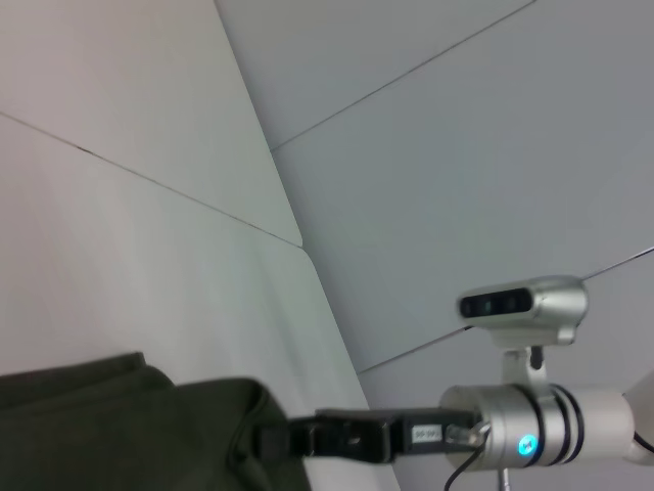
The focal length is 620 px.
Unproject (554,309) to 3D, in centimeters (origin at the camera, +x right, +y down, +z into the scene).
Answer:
(17.9, 4.6, 48.0)

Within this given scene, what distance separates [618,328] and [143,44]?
0.67 m

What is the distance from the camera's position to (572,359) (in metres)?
0.81

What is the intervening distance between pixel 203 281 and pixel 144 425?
21.0 centimetres

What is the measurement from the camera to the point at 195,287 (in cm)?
57.2

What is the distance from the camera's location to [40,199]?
1.408 ft

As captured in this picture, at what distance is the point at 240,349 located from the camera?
59.6cm

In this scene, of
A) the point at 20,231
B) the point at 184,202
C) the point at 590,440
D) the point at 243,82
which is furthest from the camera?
the point at 243,82

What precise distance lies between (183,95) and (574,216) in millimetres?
527

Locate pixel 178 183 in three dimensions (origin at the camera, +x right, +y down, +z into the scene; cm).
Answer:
(-14.5, -6.8, 63.8)

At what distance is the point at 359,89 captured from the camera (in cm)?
96.9

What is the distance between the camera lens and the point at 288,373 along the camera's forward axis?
672 mm

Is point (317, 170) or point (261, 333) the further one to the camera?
point (317, 170)

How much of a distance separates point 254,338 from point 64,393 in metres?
0.28

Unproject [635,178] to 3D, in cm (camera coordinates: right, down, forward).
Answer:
(40.3, -9.1, 80.5)

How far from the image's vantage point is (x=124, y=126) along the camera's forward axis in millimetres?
590

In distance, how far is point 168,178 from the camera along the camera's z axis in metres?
0.62

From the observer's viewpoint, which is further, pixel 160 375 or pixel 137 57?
pixel 137 57

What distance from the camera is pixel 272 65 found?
3.393ft

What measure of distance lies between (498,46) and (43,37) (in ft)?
2.03

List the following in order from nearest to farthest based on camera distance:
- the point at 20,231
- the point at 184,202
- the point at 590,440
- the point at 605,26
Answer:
the point at 20,231 < the point at 590,440 < the point at 184,202 < the point at 605,26

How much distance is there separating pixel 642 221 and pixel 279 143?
53.7 centimetres

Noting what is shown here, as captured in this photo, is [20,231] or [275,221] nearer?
[20,231]
